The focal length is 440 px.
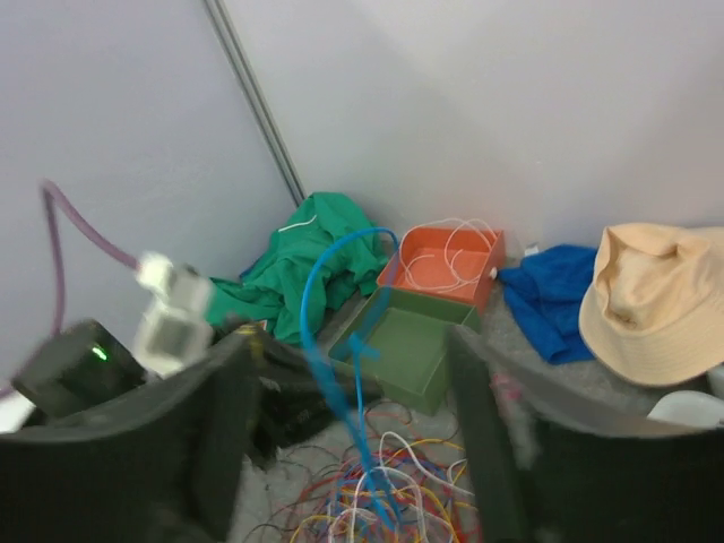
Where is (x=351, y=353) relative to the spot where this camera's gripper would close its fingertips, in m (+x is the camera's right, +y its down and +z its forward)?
(-0.014, 0.125, 0.648)

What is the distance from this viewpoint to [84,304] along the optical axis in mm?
797

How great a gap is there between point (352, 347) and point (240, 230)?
1.416 feet

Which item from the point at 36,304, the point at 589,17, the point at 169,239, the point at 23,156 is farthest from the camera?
the point at 169,239

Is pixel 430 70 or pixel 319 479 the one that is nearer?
pixel 319 479

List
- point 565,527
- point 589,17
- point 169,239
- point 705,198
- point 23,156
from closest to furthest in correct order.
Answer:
point 565,527 < point 589,17 < point 705,198 < point 23,156 < point 169,239

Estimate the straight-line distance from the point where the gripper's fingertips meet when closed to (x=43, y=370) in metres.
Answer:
0.247

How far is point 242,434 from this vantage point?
12.1 cm

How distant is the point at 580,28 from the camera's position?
1.923 ft

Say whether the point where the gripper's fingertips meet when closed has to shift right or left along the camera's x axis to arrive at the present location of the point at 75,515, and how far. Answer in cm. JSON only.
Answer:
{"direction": "left", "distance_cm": 3.4}

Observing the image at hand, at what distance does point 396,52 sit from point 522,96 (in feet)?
0.739

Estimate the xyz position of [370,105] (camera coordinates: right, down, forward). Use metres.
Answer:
(0.020, -0.322, 0.851)

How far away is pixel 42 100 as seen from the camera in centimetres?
69.8

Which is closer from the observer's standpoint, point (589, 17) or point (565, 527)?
point (565, 527)

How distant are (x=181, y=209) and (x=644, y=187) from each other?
844mm

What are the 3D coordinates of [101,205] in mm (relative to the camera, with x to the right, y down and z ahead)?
(-467, -122, 793)

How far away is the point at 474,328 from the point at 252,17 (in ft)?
2.395

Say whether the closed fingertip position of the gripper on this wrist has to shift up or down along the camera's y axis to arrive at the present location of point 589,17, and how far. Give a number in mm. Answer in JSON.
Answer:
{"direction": "up", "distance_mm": 355}

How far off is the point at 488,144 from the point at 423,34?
21.0cm

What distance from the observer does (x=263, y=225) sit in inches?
43.10

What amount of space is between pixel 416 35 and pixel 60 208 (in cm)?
66.1

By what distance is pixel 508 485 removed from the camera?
88mm

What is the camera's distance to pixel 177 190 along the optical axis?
0.903m

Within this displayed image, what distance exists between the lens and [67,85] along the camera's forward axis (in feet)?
2.365

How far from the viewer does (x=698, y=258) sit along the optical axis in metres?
0.515

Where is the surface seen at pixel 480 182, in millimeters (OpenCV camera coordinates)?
(227, -170, 833)

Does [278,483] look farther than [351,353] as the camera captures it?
No
